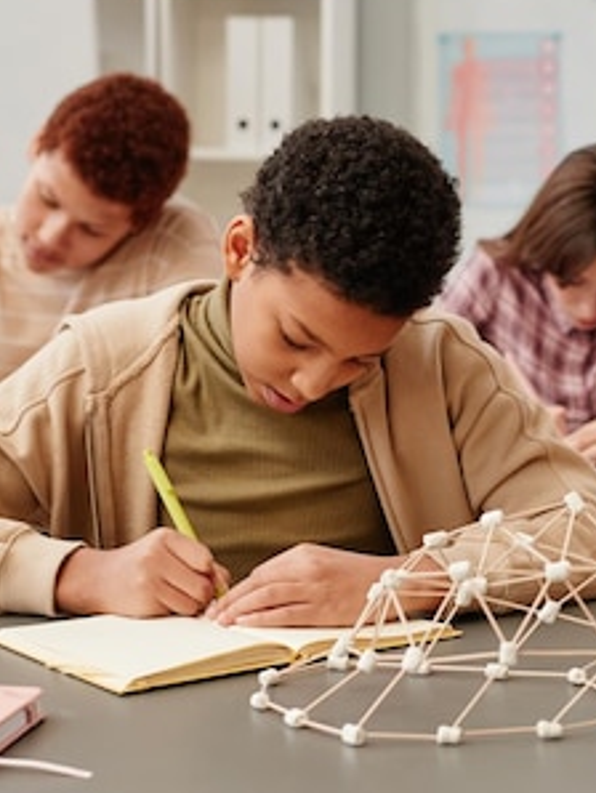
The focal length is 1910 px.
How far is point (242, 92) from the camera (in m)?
4.309
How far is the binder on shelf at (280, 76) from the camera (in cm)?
430.5
